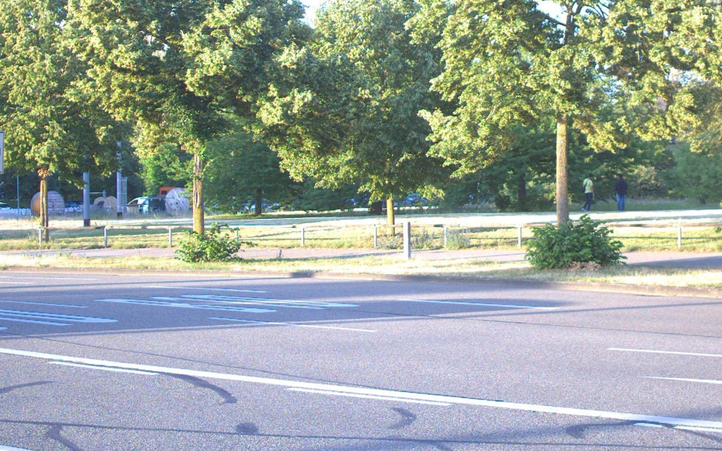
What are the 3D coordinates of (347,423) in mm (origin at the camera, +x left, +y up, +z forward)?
(95, -1337, 9693)

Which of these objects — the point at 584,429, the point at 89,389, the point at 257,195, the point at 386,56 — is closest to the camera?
the point at 584,429

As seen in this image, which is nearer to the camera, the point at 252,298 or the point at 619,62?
the point at 252,298

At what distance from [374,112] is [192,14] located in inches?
194

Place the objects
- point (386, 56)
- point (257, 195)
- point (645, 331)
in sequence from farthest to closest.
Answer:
1. point (257, 195)
2. point (386, 56)
3. point (645, 331)

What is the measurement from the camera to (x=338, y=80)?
34.4 metres

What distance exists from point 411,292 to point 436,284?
8.43 feet

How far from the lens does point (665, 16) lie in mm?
26511

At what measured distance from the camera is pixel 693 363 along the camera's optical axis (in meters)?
13.5

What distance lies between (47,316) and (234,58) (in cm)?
1423

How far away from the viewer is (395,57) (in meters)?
40.5

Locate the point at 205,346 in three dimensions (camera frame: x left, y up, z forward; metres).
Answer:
(1.61, -1.25, 14.72)

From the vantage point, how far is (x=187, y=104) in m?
34.7

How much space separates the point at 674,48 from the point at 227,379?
16.8 meters

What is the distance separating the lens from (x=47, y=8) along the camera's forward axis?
45366 mm

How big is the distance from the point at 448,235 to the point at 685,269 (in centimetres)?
1407

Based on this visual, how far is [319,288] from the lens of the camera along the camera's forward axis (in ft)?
82.2

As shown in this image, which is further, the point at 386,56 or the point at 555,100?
the point at 386,56

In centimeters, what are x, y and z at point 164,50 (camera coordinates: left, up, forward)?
(454, 402, 3281)

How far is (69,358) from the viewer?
44.6 feet

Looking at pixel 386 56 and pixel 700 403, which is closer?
pixel 700 403

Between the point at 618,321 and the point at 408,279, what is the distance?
9737mm

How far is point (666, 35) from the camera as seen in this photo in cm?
2792
